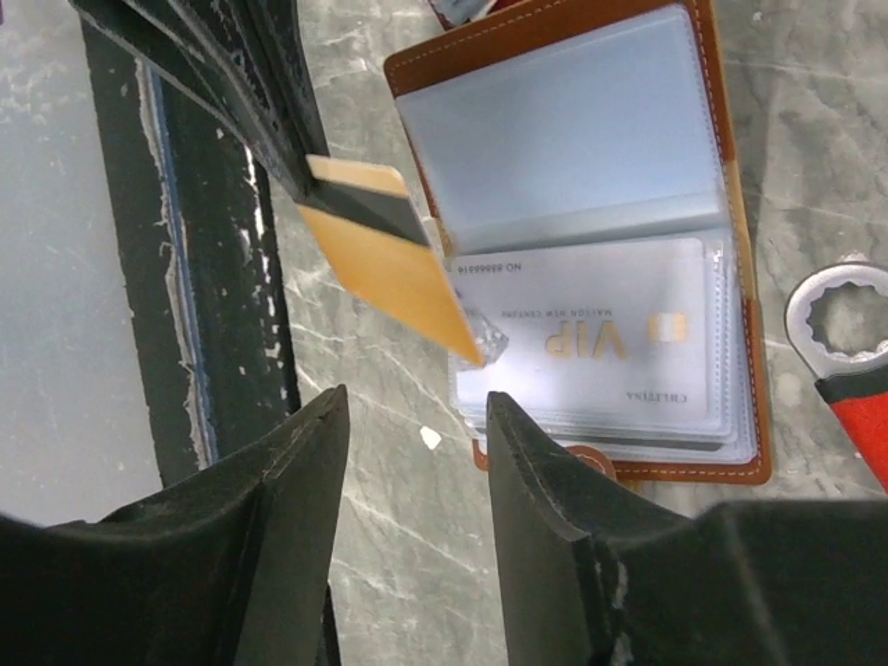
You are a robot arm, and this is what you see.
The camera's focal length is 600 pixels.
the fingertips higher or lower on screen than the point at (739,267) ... Lower.
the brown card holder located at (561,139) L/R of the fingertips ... Right.
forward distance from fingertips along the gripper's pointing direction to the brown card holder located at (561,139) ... 7.6 centimeters.
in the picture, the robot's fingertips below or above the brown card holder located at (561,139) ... Below.
